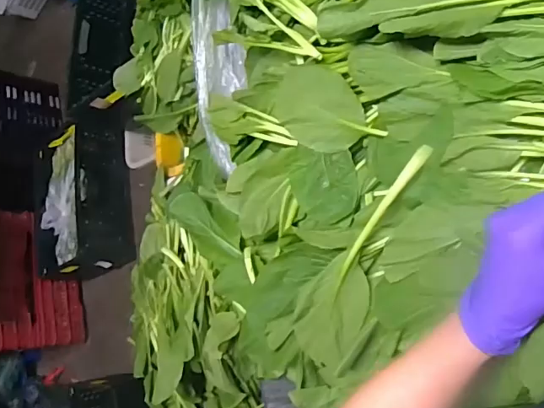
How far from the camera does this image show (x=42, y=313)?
2.08 metres

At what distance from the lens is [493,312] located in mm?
315

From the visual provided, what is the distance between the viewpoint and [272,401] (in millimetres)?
699

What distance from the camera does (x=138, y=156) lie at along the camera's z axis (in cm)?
178.0

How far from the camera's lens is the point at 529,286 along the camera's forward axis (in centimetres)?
30.3

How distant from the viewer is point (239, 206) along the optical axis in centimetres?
67.0

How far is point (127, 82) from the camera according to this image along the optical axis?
4.041ft

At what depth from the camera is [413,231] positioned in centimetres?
53.8

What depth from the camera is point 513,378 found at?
37.2cm
